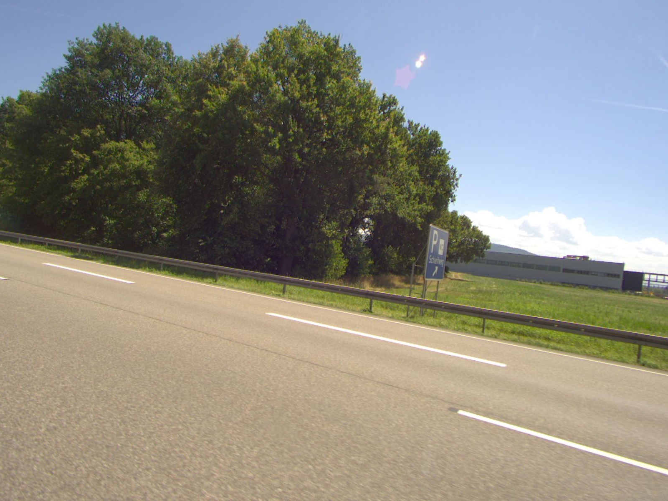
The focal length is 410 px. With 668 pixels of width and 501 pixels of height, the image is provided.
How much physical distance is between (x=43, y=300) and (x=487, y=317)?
12.2 meters

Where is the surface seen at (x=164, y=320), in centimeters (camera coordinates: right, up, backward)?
(-340, -134, -804)

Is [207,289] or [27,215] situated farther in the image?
[27,215]

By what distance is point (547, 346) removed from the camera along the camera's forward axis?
1225cm

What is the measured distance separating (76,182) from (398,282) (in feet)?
133

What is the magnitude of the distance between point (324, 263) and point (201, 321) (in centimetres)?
2282

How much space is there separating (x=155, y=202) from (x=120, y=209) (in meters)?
3.12

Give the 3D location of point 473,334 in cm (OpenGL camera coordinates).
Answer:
(436, -253, -1308)

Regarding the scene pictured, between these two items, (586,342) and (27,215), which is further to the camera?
(27,215)

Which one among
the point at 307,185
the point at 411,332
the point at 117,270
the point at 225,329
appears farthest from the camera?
the point at 307,185

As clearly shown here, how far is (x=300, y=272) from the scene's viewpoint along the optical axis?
30198mm

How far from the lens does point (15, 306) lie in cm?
737

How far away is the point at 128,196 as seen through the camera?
31.6m

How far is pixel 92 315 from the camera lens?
297 inches

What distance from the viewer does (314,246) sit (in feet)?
96.4

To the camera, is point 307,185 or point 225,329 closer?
point 225,329

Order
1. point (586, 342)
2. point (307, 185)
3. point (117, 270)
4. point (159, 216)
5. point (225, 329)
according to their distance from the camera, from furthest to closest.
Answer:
point (159, 216)
point (307, 185)
point (117, 270)
point (586, 342)
point (225, 329)

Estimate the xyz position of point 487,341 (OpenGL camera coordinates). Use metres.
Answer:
(4.24, -2.44, -11.63)

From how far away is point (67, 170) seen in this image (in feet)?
112

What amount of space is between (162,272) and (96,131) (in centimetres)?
2247

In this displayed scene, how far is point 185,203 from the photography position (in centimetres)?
2878

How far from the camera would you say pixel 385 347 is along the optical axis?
8.37 m

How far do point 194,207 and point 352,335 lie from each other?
2172cm
